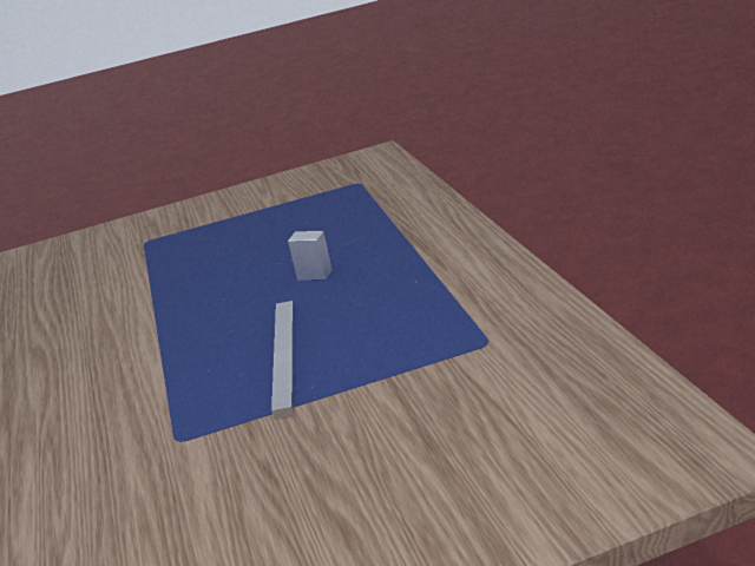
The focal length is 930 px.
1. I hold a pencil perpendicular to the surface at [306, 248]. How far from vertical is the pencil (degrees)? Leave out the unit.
90
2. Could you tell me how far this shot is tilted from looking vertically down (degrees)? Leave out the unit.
62
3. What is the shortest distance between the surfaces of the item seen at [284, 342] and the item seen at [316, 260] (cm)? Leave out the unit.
6.2
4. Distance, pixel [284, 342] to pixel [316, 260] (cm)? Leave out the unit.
14.6
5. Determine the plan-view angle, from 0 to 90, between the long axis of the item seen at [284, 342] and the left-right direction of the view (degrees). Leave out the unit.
86
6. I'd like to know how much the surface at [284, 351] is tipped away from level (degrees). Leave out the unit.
0
